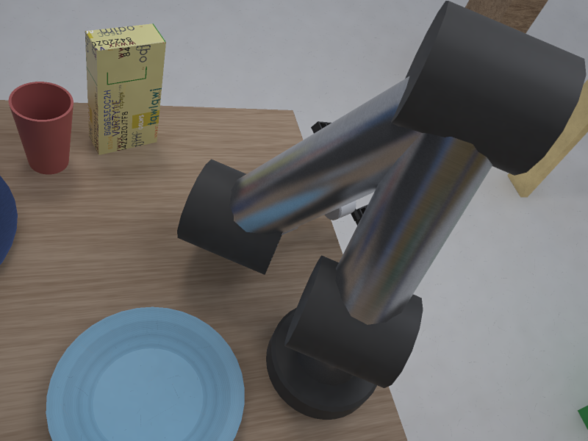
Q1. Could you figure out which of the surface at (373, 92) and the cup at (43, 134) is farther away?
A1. the surface at (373, 92)

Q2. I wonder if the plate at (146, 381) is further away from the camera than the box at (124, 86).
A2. no

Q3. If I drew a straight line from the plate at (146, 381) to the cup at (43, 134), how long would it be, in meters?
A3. 0.322m

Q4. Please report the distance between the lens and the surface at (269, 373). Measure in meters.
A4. 0.627m

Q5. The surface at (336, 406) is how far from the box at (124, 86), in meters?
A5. 0.471m

